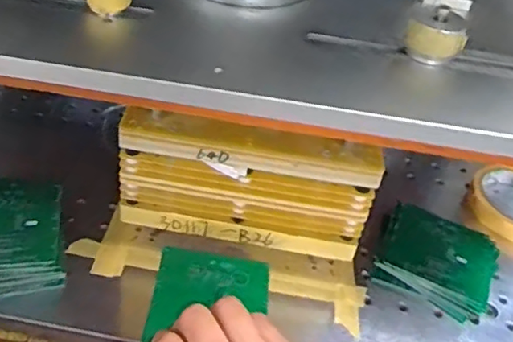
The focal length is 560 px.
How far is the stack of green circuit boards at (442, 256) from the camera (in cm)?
50.5
